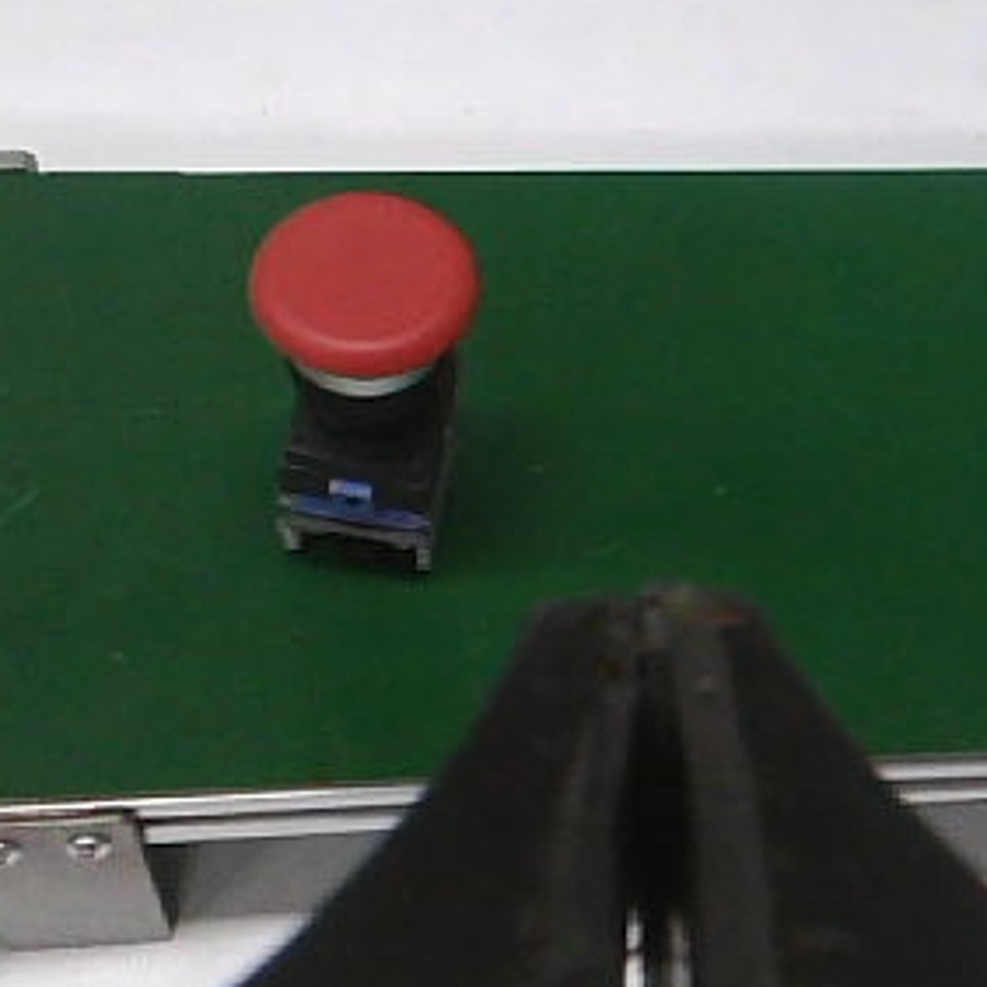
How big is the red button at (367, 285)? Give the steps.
Actual size: about 3.8 cm
Edge pixels: (250, 285), (477, 285)
Apparent size = 477 - 250 = 227 px
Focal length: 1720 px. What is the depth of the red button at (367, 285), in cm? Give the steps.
Depth = focal length * actual size / apparent size = 1720 * 3.8 / 227 = 28.8 cm
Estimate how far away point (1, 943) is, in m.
0.359
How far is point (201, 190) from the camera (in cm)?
39.1
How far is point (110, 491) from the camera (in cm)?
34.5
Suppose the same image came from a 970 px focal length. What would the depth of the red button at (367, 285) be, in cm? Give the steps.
Depth = focal length * actual size / apparent size = 970 * 3.8 / 227 = 16.2 cm
